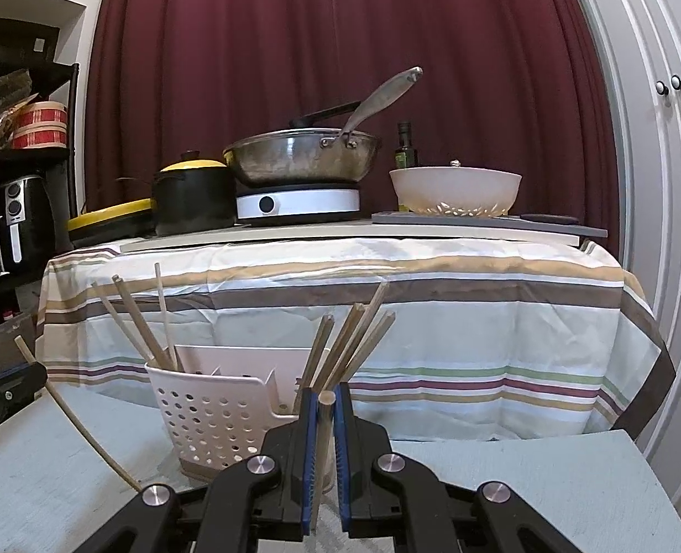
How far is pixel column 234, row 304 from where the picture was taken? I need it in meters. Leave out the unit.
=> 0.493
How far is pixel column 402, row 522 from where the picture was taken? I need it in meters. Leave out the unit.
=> 0.059
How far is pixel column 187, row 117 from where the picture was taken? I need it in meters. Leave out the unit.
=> 0.982
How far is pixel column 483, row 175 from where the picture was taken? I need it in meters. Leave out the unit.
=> 0.460
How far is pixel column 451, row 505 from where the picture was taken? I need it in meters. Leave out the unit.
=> 0.065
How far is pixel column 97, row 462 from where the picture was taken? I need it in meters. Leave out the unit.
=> 0.308
